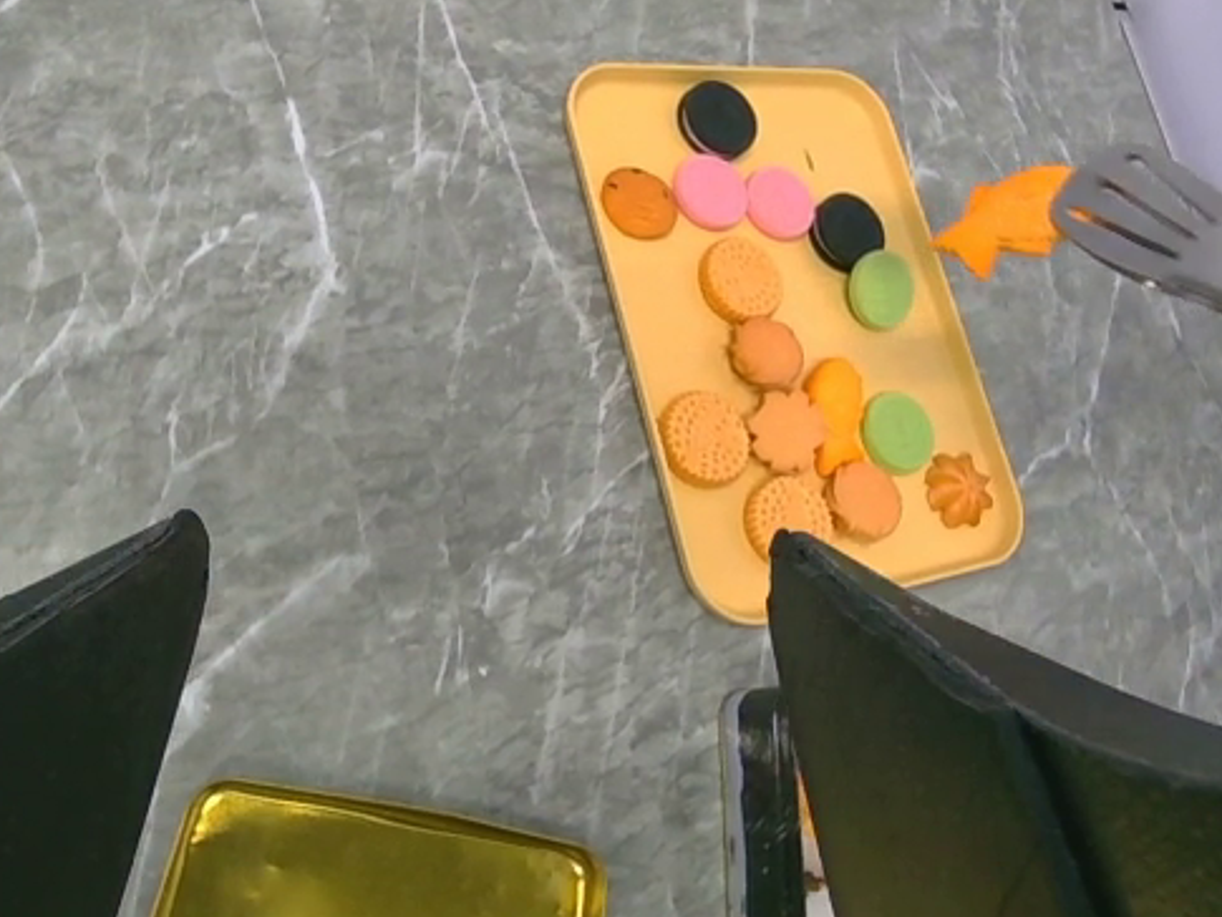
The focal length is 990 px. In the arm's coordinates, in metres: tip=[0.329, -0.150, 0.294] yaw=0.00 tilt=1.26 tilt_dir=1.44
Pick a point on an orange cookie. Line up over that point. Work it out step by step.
Orange cookie: at (742, 285)
Spot straight below the gripper: (256, 697)
Offset right in the picture ≈ 0.226 m
Offset up in the picture ≈ 0.220 m
Picture right, in the arm's axes = (cos(yaw), sin(yaw)) = (cos(0.00), sin(0.00)) = (1.000, 0.000)
Picture up, in the arm's axes = (-sin(yaw), cos(yaw)) = (0.000, 1.000)
Move = offset right × picture right + offset up × picture up = 0.226 × (1.000, 0.000) + 0.220 × (0.000, 1.000) = (0.226, 0.220) m
Target = tip + move = (0.329, -0.150) + (0.226, 0.220) = (0.555, 0.070) m
Length of the move = √(0.226² + 0.220²) = 0.315 m
Lined up before the move (within 0.02 m)? 0.315 ≥ 0.02, so no
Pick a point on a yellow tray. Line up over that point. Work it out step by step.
Yellow tray: at (311, 908)
Spot straight below the gripper: (256, 697)
Offset right in the picture ≈ 0.029 m
Offset up in the picture ≈ -0.078 m
Picture right, in the arm's axes = (cos(yaw), sin(yaw)) = (cos(0.00), sin(0.00)) = (1.000, 0.000)
Picture up, in the arm's axes = (-sin(yaw), cos(yaw)) = (0.000, 1.000)
Move = offset right × picture right + offset up × picture up = 0.029 × (1.000, 0.000) + (-0.078) × (0.000, 1.000) = (0.029, -0.078) m
Target = tip + move = (0.329, -0.150) + (0.029, -0.078) = (0.358, -0.228) m
Length of the move = √(0.029² + (-0.078)²) = 0.083 m
Lined up before the move (within 0.02 m)? 0.083 ≥ 0.02, so no
